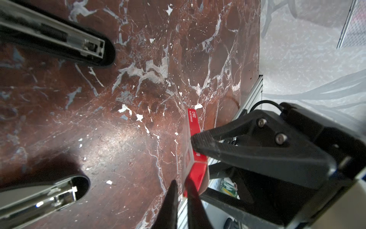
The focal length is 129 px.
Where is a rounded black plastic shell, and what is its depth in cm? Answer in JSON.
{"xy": [59, 38], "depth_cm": 8.8}
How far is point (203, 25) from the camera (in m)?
0.233
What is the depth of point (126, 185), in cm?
17.8
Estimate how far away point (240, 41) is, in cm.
35.8
